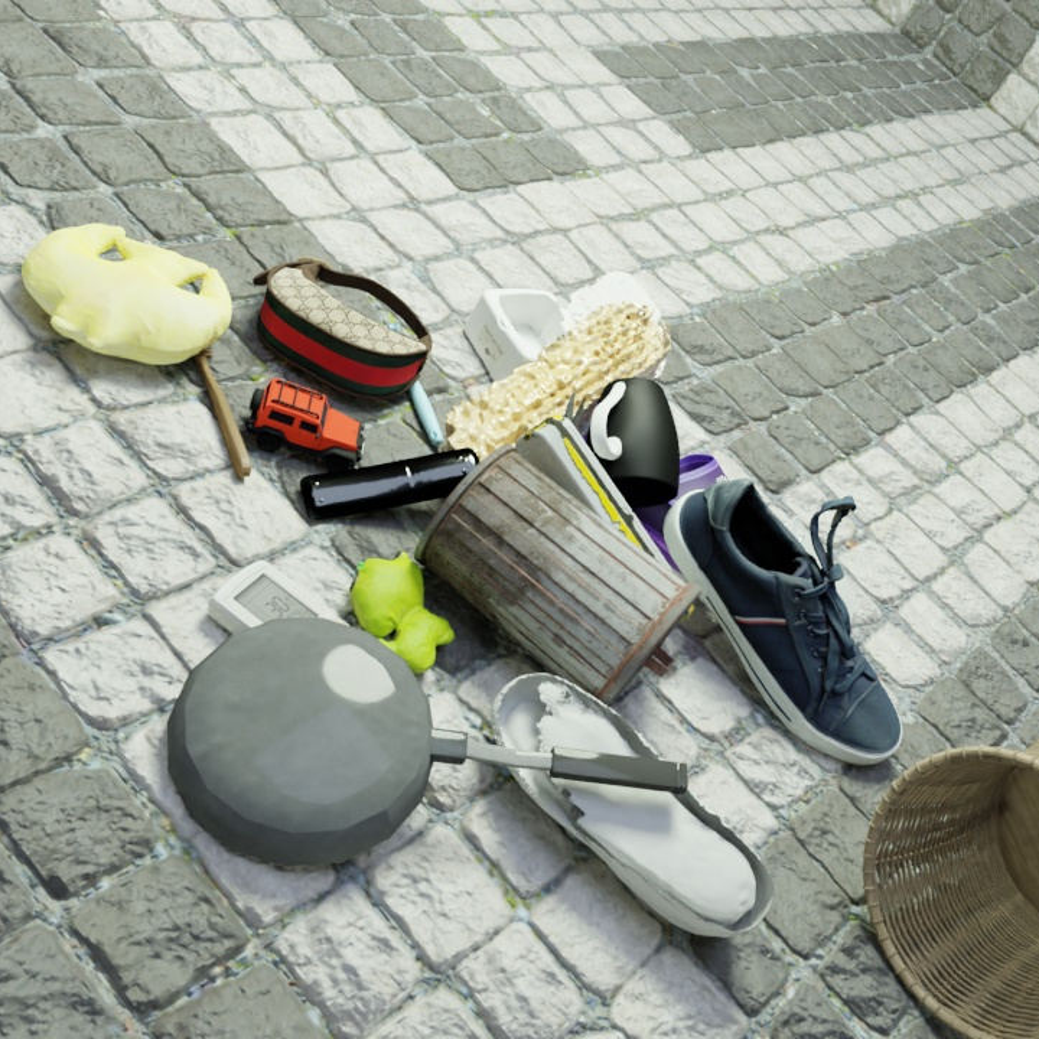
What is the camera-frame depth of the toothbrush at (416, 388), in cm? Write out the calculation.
Edge pixels: (393, 324), (437, 448)
True size parallel to the image plane ≈ 12.1 cm
Size in pixels = sqrt((437 - 393)^2 + (448 - 324)^2) = 132 px
Focal length ≈ 1320 px
Distance = focal length * true size / size in pixels = 1320 * 12.1 / 132 = 121.0 cm
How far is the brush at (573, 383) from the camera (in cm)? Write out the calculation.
Edge pixels: (447, 435), (664, 324)
True size parallel to the image plane ≈ 22.6 cm
Size in pixels = sqrt((664 - 447)^2 + (435 - 324)^2) = 244 px
Distance = focal length * true size / size in pixels = 1320 * 22.6 / 244 = 122.3 cm
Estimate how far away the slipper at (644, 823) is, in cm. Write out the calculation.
Edge pixels: (504, 684), (749, 929)
True size parallel to the image plane ≈ 25.3 cm
Size in pixels = sqrt((749 - 504)^2 + (929 - 684)^2) = 346 px
Distance = focal length * true size / size in pixels = 1320 * 25.3 / 346 = 96.5 cm
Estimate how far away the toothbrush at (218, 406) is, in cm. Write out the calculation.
Edge pixels: (201, 352), (247, 477)
True size parallel to the image plane ≈ 11.0 cm
Size in pixels = sqrt((247 - 201)^2 + (477 - 352)^2) = 133 px
Distance = focal length * true size / size in pixels = 1320 * 11.0 / 133 = 109.2 cm
